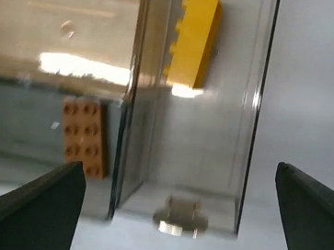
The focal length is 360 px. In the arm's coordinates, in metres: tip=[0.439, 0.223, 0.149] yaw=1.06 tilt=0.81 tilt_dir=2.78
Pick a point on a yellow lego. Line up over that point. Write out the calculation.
Yellow lego: pixel (192, 37)
Going straight down, the gripper lands at: (214, 138)
Gap right in the picture ~ -0.010 m
Gap up in the picture ~ 0.071 m
Picture right, in the arm's axes = (cos(yaw), sin(yaw)) = (cos(1.06), sin(1.06)) = (0.489, 0.872)
Picture up, in the arm's axes = (-sin(yaw), cos(yaw)) = (-0.872, 0.489)
Move = gap right * picture right + gap up * picture up = -0.010 * (0.489, 0.872) + 0.071 * (-0.872, 0.489) = (-0.067, 0.026) m
New position = tip + move = (0.439, 0.223) + (-0.067, 0.026) = (0.372, 0.249) m
Length of the move = sqrt((-0.067)**2 + 0.026**2) = 0.072 m
Lined up before the move (within 0.02 m)? 0.072 >= 0.02, so no
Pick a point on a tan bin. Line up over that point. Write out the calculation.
Tan bin: pixel (28, 17)
Going straight down, the gripper lands at: (214, 138)
Gap right in the picture ~ -0.148 m
Gap up in the picture ~ 0.096 m
Picture right, in the arm's axes = (cos(yaw), sin(yaw)) = (cos(1.06), sin(1.06)) = (0.489, 0.872)
Picture up, in the arm's axes = (-sin(yaw), cos(yaw)) = (-0.872, 0.489)
Move = gap right * picture right + gap up * picture up = -0.148 * (0.489, 0.872) + 0.096 * (-0.872, 0.489) = (-0.156, -0.082) m
New position = tip + move = (0.439, 0.223) + (-0.156, -0.082) = (0.283, 0.141) m
Length of the move = sqrt((-0.156)**2 + (-0.082)**2) = 0.176 m
Lined up before the move (within 0.02 m)? 0.176 >= 0.02, so no
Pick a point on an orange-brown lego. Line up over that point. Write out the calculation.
Orange-brown lego: pixel (83, 137)
Going straight down, the gripper lands at: (214, 138)
Gap right in the picture ~ -0.100 m
Gap up in the picture ~ 0.001 m
Picture right, in the arm's axes = (cos(yaw), sin(yaw)) = (cos(1.06), sin(1.06)) = (0.489, 0.872)
Picture up, in the arm's axes = (-sin(yaw), cos(yaw)) = (-0.872, 0.489)
Move = gap right * picture right + gap up * picture up = -0.100 * (0.489, 0.872) + 0.001 * (-0.872, 0.489) = (-0.050, -0.087) m
New position = tip + move = (0.439, 0.223) + (-0.050, -0.087) = (0.389, 0.136) m
Length of the move = sqrt((-0.050)**2 + (-0.087)**2) = 0.100 m
Lined up before the move (within 0.02 m)? 0.100 >= 0.02, so no
